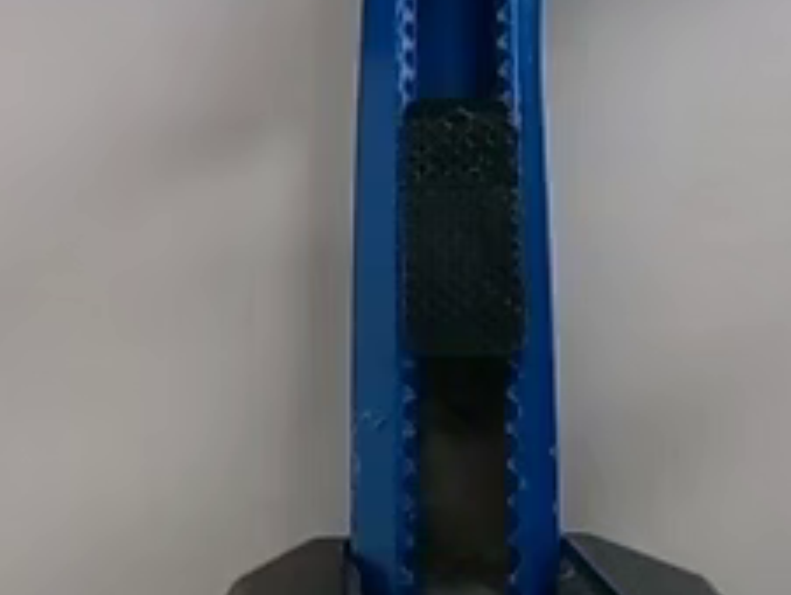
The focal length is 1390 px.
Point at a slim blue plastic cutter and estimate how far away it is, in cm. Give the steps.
Location: (456, 407)
Edges: (356, 415), (556, 412)
Size in pixels = sqrt((556 - 356)**2 + (415 - 412)**2) = 200 px
Physical size ~ 1.4 cm
Distance = focal length * physical size / size in pixels = 1390 * 1.4 / 200 = 9.7 cm
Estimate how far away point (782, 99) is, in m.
0.117
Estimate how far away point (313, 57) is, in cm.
12.1
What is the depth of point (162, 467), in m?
0.108
